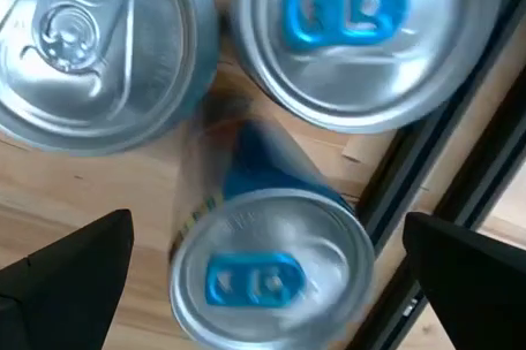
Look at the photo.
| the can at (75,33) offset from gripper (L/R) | 4.4 cm left |
